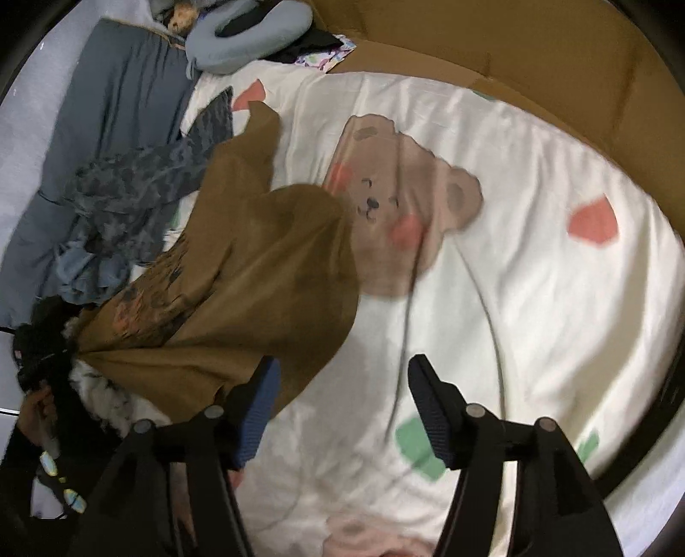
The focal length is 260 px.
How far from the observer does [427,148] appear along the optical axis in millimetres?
251

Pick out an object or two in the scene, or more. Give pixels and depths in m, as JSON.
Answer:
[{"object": "sweatshirt", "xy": [257, 274], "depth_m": 0.287}, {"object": "bear-print sheet", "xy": [514, 300], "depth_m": 0.197}]

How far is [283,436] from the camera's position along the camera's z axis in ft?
0.85

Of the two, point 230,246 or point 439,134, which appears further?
point 230,246

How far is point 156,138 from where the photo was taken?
17.10 inches

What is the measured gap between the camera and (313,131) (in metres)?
0.32

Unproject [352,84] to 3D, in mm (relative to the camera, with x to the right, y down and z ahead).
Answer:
(14, -316, 313)

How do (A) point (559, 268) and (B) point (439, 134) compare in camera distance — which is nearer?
(A) point (559, 268)

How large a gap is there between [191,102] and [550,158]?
694 mm

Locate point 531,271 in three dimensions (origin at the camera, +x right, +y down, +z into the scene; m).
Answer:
(0.169, -0.018, 0.194)

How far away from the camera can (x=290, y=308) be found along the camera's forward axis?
0.919ft

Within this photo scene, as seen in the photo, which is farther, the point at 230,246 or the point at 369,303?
the point at 230,246

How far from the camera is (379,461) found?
217 mm

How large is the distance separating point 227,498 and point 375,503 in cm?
24.0

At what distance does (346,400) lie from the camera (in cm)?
24.4

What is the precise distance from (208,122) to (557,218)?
0.59m

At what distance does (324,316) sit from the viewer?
0.27 m

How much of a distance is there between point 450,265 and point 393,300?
62 millimetres
